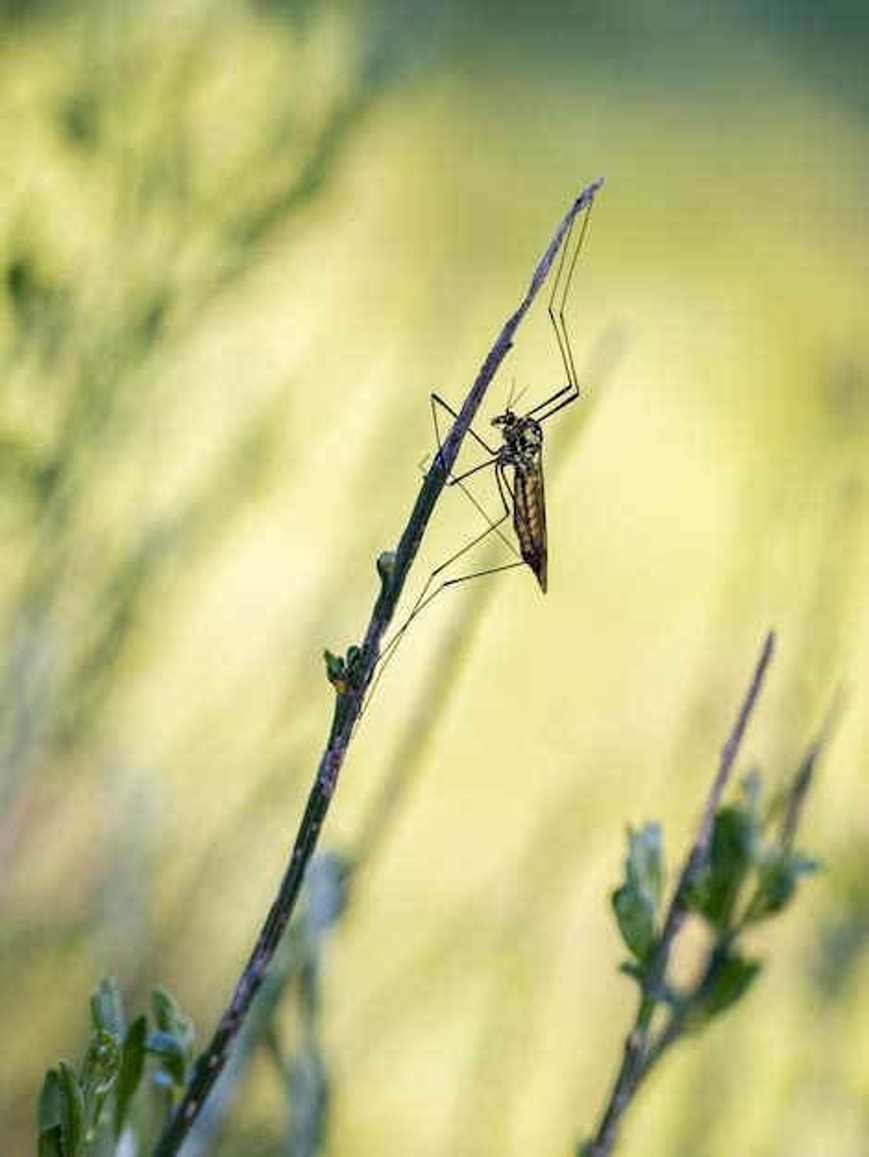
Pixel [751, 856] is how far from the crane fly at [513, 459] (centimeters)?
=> 6.0
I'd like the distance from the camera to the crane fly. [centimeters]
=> 19.8
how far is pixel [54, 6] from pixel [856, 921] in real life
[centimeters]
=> 11.1
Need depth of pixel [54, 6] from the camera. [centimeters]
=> 22.2
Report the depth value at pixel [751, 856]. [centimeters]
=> 14.6
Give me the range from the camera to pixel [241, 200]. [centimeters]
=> 22.3
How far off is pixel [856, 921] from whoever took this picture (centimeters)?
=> 23.3
